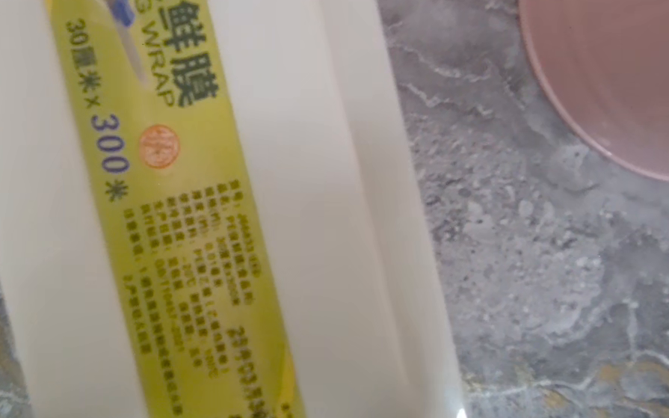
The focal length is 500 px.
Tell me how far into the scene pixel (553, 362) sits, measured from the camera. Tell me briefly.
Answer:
Pixel (553, 362) sits about 148 mm away.
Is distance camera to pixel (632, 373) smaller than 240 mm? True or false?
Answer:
True
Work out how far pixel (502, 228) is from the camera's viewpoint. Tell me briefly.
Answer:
Maybe 143 mm.
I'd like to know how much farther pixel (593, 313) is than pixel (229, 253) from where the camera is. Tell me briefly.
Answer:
That's about 48 mm.
